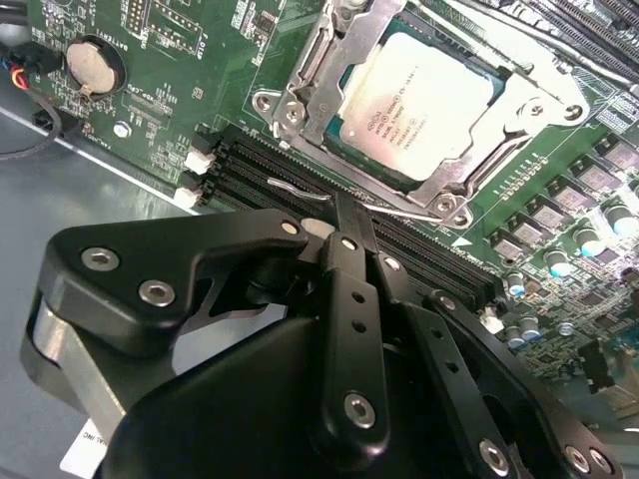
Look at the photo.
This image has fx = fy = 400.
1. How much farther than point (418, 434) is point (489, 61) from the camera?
50 millimetres.
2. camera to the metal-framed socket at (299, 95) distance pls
145 millimetres.
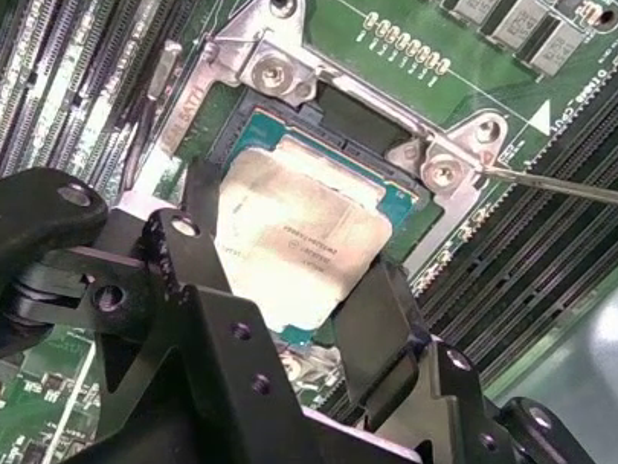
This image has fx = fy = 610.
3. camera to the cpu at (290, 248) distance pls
152 millimetres.
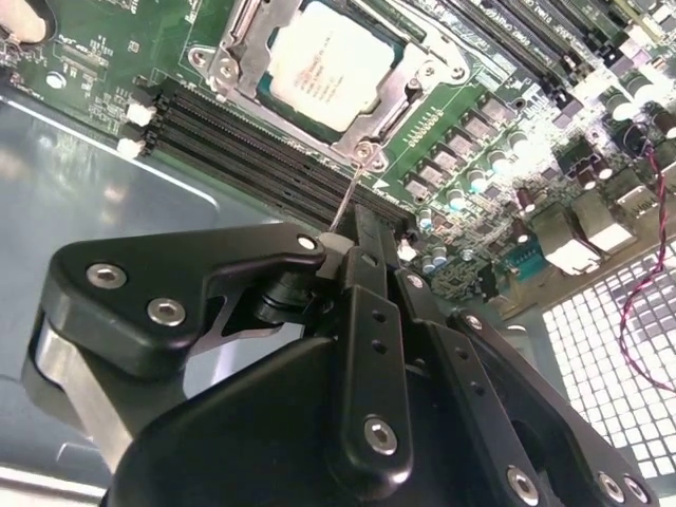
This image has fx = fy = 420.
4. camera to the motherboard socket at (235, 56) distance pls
171 millimetres.
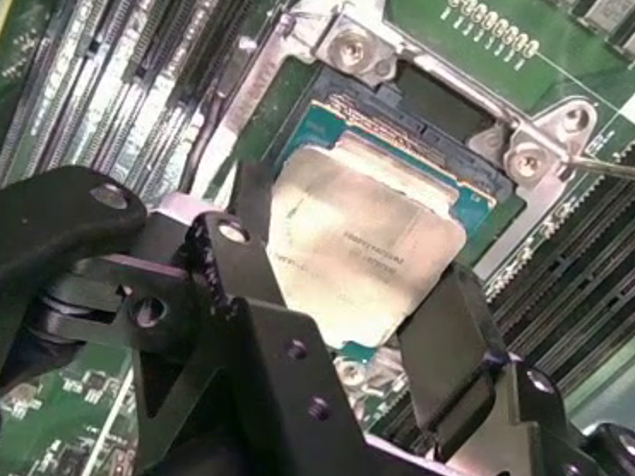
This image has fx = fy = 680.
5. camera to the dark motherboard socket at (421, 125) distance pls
149 millimetres.
